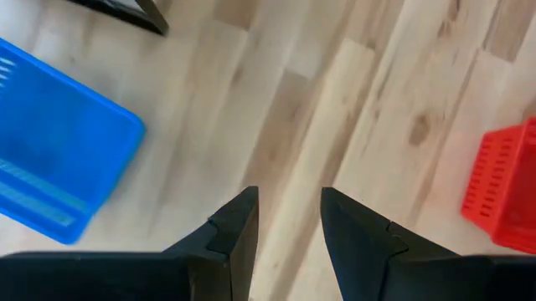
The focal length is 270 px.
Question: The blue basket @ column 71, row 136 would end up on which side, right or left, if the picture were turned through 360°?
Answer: Left.

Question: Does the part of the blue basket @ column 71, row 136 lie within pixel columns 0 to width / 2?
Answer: Yes.

